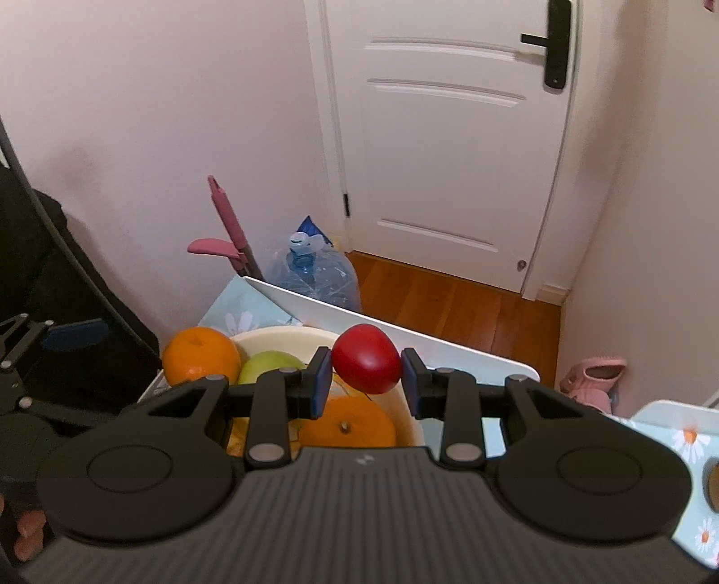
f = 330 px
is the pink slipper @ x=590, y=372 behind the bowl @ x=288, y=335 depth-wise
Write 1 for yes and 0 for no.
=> 1
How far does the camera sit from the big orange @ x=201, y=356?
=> about 199 mm
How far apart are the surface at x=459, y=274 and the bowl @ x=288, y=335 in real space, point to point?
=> about 1171 mm
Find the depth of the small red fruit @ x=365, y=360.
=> about 128 mm
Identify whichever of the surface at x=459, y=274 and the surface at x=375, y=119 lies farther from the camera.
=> the surface at x=459, y=274
